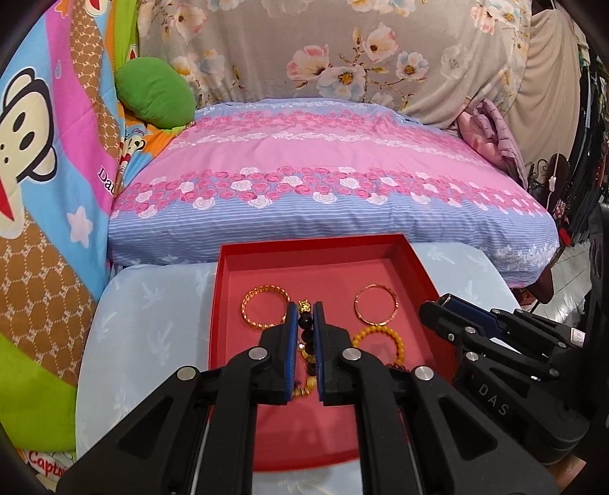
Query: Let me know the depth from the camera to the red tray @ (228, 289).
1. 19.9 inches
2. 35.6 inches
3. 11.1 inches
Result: 3.
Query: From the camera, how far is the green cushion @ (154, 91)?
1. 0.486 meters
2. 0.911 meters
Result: 1.
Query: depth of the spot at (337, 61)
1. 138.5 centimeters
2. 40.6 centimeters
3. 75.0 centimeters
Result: 3.
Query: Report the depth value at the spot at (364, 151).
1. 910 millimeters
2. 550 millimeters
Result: 2.
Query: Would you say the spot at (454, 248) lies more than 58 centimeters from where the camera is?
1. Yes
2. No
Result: 2.
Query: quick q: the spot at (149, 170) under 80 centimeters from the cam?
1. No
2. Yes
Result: 2.
